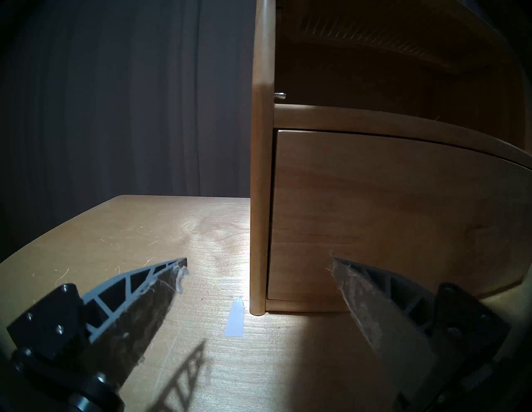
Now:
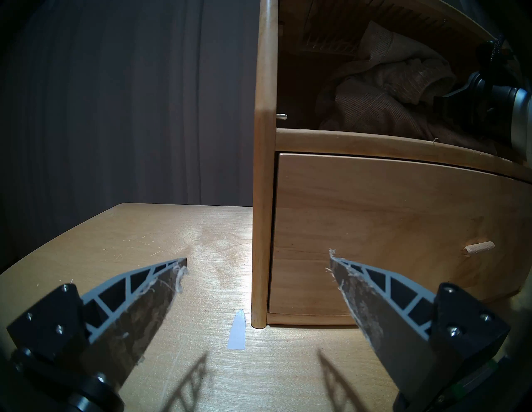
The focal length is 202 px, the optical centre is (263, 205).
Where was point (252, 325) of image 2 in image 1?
[250, 312]
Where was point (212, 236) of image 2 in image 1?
[210, 226]
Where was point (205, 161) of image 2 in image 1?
[204, 153]
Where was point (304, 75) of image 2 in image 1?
[304, 62]
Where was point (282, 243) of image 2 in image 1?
[280, 225]
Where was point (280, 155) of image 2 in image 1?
[279, 132]
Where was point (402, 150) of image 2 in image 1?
[404, 128]
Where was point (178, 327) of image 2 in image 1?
[174, 314]
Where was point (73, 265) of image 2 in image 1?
[70, 255]
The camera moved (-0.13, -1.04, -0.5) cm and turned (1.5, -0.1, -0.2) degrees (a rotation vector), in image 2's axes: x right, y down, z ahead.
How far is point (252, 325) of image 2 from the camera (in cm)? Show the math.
Same point in image 1: (250, 312)
Lens distortion: too large to triangulate
Estimated depth ≈ 18.7 cm
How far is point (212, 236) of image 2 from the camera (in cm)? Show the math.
Same point in image 1: (210, 226)
Lens distortion: small
Corrected for the turn = (210, 226) rotated by (-1.5, 0.1, 0.2) degrees = (210, 231)
Shift in y = 231 - 236 = -5 px, too small to triangulate
Estimated depth ≈ 36.6 cm
